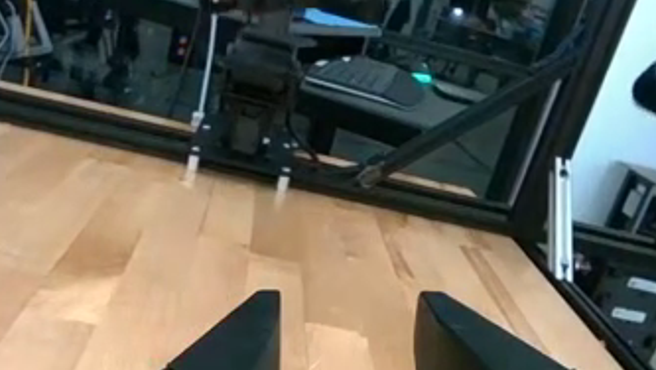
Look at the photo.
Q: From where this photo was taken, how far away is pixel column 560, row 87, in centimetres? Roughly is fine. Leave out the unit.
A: 78
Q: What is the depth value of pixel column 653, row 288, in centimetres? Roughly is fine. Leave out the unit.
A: 86
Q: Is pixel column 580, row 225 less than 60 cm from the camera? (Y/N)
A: N.
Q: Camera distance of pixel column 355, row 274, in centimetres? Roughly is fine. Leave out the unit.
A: 57
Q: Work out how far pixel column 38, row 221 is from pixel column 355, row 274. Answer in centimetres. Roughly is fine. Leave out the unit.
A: 27
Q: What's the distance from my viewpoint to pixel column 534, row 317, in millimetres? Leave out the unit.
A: 582
